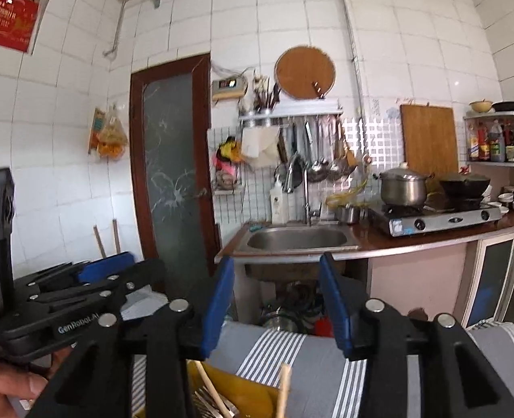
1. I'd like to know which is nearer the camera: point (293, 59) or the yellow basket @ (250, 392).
the yellow basket @ (250, 392)
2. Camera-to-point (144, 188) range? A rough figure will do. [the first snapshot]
5 feet
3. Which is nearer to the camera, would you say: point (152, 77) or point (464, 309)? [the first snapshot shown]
point (464, 309)
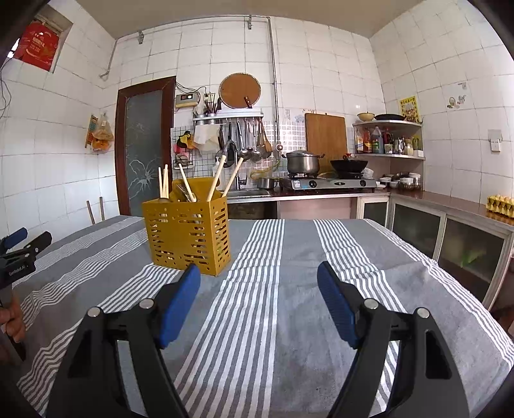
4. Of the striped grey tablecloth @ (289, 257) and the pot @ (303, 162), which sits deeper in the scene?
the pot
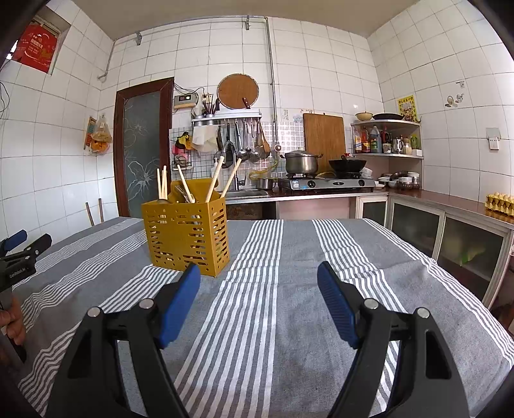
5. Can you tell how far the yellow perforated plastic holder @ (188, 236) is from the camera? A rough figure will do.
1 foot
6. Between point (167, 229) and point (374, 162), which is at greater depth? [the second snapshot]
point (374, 162)
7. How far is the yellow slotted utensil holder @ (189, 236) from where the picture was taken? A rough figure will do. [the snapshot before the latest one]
1 foot
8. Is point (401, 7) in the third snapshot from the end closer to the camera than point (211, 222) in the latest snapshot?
no
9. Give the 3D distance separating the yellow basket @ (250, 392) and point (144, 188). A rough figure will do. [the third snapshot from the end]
6 feet
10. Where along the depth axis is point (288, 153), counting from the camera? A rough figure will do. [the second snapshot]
5 feet
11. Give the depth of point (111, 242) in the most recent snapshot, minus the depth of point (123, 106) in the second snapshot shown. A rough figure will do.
-3 feet
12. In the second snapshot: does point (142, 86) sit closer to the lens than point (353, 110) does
yes
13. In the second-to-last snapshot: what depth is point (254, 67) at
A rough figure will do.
5 feet
